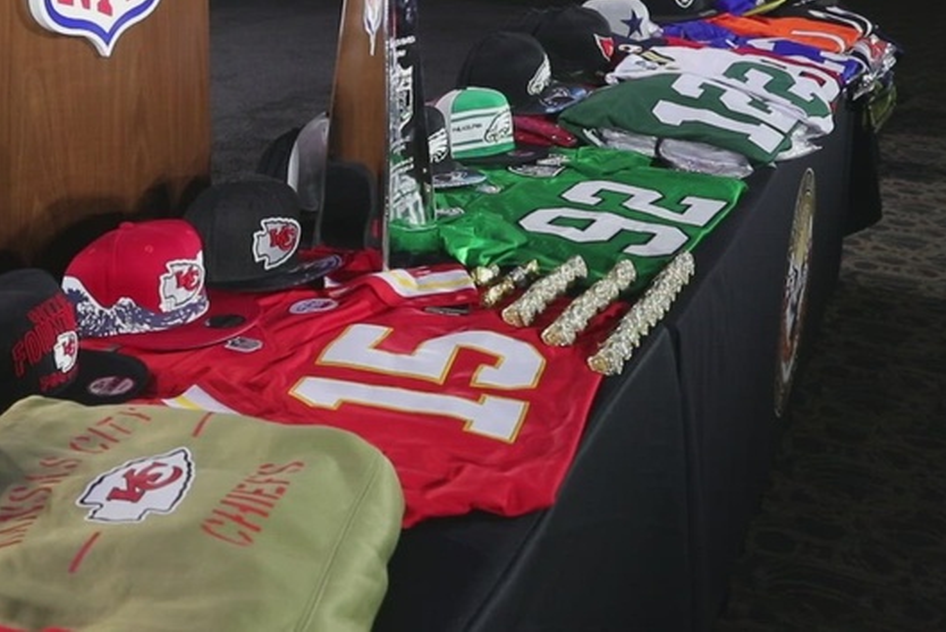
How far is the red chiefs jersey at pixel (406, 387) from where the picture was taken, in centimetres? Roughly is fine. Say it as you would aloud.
one hundred seventy-nine centimetres
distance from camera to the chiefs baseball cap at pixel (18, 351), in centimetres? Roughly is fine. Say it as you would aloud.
one hundred sixty-seven centimetres
